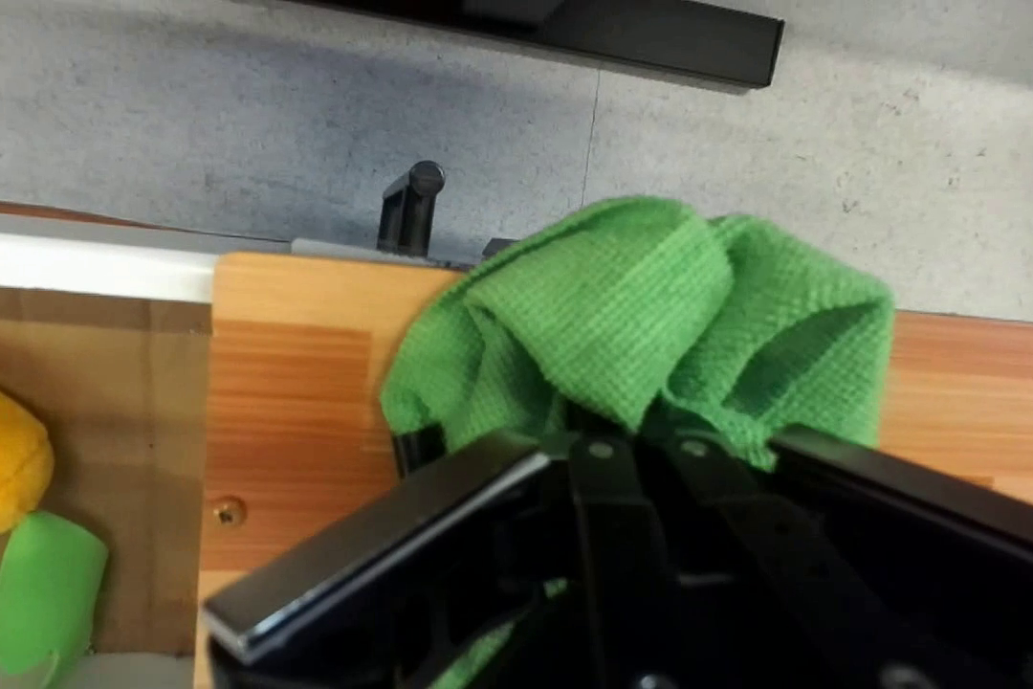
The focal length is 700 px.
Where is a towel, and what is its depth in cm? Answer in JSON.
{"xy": [612, 306], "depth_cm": 13.8}
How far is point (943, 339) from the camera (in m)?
0.205
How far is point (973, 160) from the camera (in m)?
0.853
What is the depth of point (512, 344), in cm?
15.4
